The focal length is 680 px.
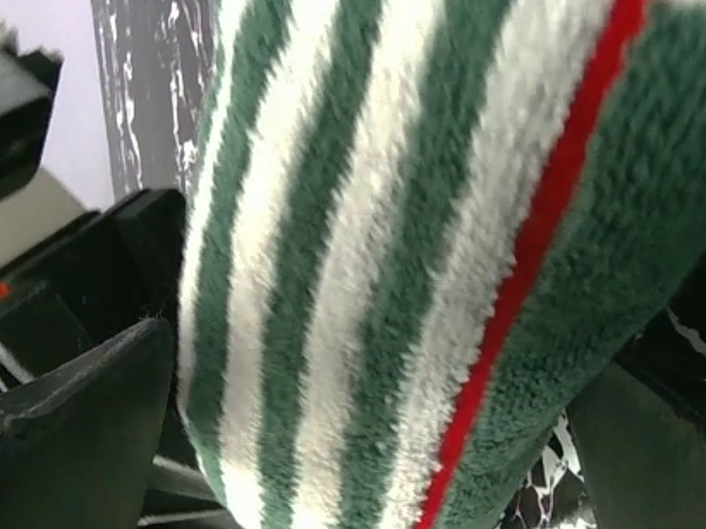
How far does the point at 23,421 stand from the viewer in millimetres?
91

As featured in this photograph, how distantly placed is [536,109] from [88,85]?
24.28 inches

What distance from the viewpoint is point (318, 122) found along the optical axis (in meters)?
0.087

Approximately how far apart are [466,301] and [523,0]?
3.9 cm

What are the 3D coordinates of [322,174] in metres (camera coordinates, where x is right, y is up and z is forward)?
(-0.004, 0.012, 0.091)

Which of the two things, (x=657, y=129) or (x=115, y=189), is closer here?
(x=657, y=129)

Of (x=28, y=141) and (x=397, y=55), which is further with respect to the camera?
(x=28, y=141)

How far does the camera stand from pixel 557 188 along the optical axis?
7.6cm

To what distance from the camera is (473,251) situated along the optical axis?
8.5cm

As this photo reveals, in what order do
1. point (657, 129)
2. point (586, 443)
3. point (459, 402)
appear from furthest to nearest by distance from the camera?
point (586, 443) → point (459, 402) → point (657, 129)

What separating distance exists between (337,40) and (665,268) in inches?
1.93

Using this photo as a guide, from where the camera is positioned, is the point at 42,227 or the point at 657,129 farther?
the point at 42,227

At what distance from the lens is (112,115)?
569mm

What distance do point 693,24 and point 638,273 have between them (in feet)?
0.103

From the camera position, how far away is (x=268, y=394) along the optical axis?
0.389ft

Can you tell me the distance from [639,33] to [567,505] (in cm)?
14.1

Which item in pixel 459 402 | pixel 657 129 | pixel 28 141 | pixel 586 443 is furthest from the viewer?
pixel 28 141

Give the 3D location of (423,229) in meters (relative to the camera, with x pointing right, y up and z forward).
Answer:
(0.009, 0.005, 0.087)

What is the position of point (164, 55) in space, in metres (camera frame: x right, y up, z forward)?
(-0.114, 0.126, 0.405)

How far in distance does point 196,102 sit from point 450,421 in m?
0.301

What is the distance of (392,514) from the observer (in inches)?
4.95

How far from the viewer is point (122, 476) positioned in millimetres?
121

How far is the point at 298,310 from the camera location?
105 mm
